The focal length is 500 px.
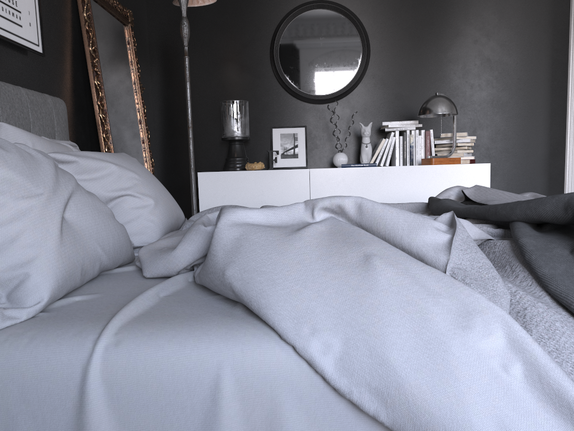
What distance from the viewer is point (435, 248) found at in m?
1.10

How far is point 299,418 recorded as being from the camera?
96 centimetres

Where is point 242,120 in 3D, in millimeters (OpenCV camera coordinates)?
(-397, -930, 4429)

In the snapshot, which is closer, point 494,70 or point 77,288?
point 77,288

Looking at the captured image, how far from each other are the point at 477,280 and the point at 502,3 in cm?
438

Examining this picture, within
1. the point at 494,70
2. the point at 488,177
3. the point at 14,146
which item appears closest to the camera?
the point at 14,146

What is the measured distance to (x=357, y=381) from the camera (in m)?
0.91

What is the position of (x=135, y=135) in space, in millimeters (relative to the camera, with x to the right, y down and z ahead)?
(-1176, -697, 3855)

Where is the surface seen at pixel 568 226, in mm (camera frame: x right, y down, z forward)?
(701, 2, 1239)

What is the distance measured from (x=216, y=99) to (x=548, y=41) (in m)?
3.10

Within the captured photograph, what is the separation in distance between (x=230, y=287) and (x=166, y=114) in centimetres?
395

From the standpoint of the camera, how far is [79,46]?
316 cm

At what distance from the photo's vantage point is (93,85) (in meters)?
3.15

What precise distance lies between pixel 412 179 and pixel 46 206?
3.28 m

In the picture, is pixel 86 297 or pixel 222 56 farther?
pixel 222 56

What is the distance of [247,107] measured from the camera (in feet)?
14.7

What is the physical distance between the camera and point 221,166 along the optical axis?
475 cm

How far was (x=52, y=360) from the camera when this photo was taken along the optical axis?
0.97 meters

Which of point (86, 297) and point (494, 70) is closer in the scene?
point (86, 297)

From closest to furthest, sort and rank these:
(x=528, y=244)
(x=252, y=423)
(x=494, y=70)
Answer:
(x=252, y=423) → (x=528, y=244) → (x=494, y=70)

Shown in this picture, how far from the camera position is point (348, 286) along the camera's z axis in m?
1.01

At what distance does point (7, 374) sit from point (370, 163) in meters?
3.71

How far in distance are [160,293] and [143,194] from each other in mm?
825
